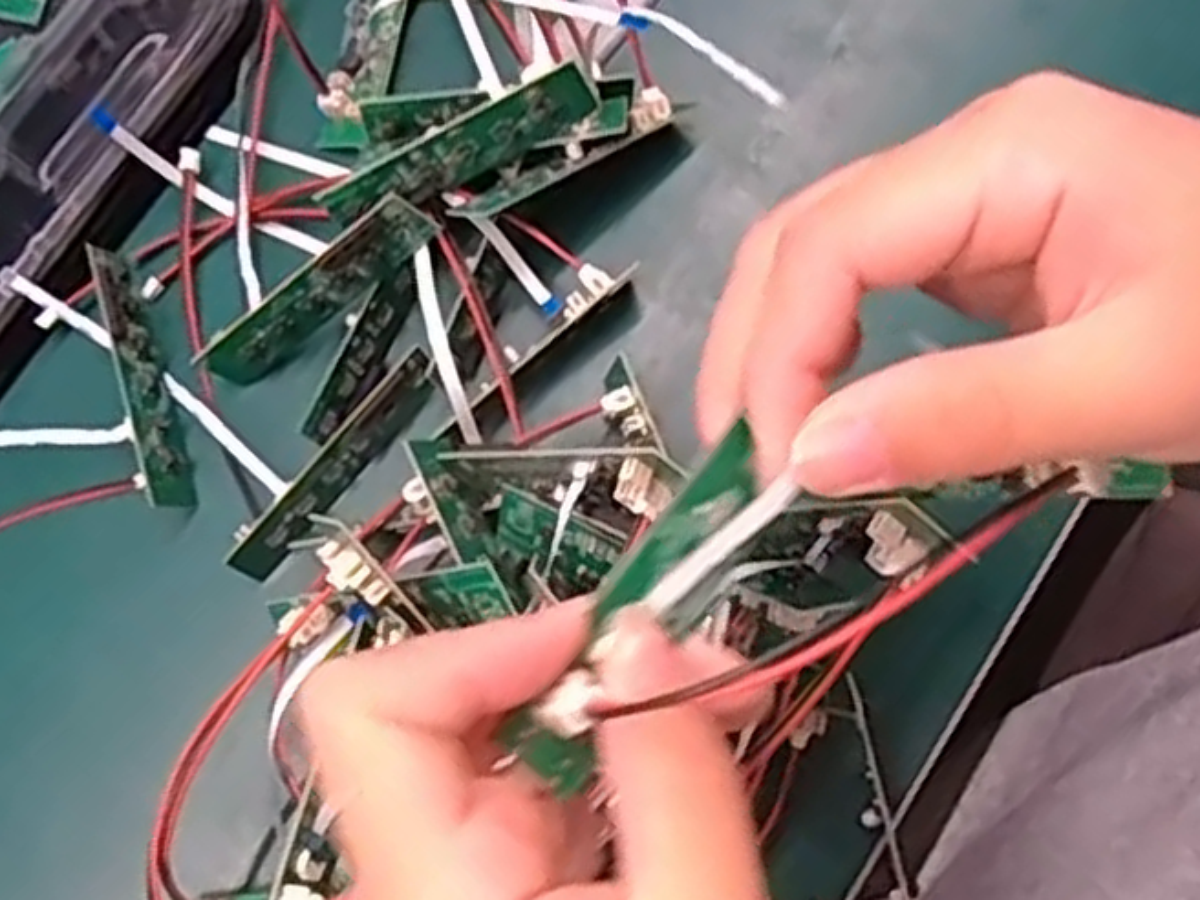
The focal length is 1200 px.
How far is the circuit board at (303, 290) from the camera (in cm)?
35.5
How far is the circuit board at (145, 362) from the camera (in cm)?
36.6
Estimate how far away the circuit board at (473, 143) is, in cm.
34.5
